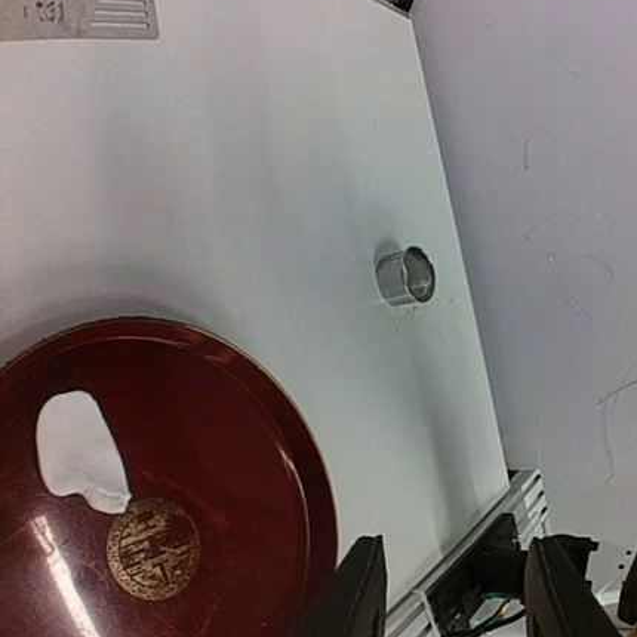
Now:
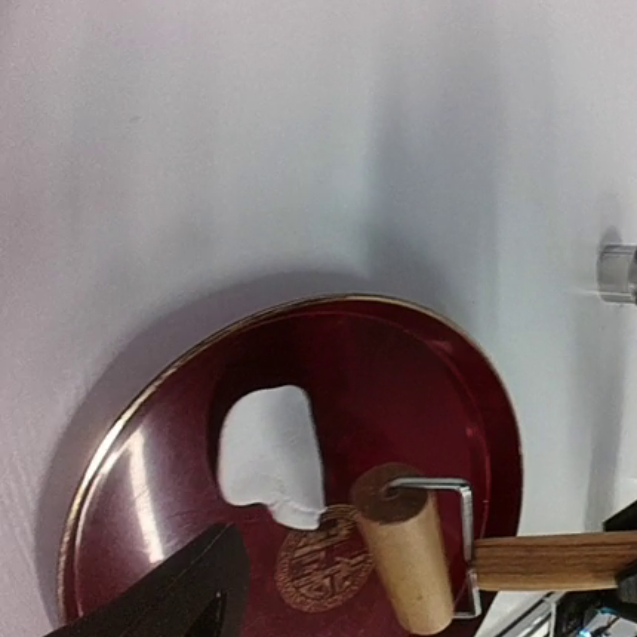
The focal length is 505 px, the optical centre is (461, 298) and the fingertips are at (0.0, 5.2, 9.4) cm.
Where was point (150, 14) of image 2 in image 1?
out of view
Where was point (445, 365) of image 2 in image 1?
[227, 375]
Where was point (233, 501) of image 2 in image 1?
[55, 492]
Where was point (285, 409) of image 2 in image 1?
[80, 411]
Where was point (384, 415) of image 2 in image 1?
[175, 420]
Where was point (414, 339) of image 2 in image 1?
[190, 354]
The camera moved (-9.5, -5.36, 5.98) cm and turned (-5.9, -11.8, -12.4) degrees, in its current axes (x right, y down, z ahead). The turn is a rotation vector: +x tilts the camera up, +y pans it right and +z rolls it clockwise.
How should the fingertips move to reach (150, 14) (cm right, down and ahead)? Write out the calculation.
Match in image 1: out of view, so can't triangulate
Estimated depth ≈ 16.5 cm
Right of the camera ≈ -13.4 cm
Down from the camera ≈ -12.3 cm
Offset = (right, down, depth) - fingertips = (-13.4, -12.3, 16.5) - (0.0, 5.2, 9.4) = (-13.4, -17.5, 7.1) cm
Is that point where the fingertips would close? no
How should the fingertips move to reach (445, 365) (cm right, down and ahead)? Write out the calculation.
Match in image 1: (227, 375)
Lens distortion: too large to triangulate
Estimated depth ≈ 30.9 cm
Right of the camera = (x - centre x) * depth / focal length = (445 - 461) * 30.9 / 505 = -1.0 cm
Down from the camera = (y - centre y) * depth / focal length = (365 - 298) * 30.9 / 505 = 4.1 cm
Offset = (right, down, depth) - fingertips = (-1.0, 4.1, 30.9) - (0.0, 5.2, 9.4) = (-1.0, -1.1, 21.5) cm
Is that point where the fingertips would close? no
